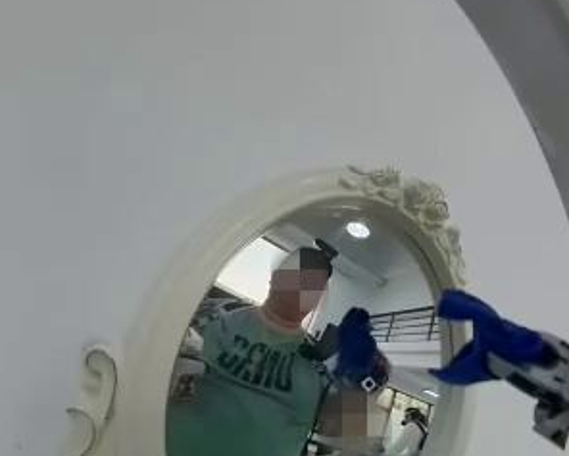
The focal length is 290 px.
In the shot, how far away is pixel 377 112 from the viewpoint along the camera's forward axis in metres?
0.569

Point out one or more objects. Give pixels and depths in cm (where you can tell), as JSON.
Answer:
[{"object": "mirror", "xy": [254, 397]}, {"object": "cloth", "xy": [485, 339], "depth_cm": 25.4}]

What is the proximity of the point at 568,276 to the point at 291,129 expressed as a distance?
1.299 metres

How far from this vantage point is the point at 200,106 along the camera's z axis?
0.425 m

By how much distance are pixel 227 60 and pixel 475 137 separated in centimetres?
68.8

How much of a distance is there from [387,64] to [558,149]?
4992 mm

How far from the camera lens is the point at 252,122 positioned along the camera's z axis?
1.467 ft

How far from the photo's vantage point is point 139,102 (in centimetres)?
39.5

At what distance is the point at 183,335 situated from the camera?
0.946ft

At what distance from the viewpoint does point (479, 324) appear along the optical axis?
0.850 ft

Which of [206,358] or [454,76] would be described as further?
[454,76]

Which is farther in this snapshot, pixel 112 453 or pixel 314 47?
pixel 314 47

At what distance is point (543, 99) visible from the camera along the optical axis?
327.8 centimetres

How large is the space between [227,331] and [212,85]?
1.149ft

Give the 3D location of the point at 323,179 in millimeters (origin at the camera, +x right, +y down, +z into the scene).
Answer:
(53, -68, 416)

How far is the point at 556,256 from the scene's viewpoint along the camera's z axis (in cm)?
84.2

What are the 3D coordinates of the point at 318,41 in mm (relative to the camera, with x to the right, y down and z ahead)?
(50, -376, 569)

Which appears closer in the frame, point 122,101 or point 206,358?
point 206,358
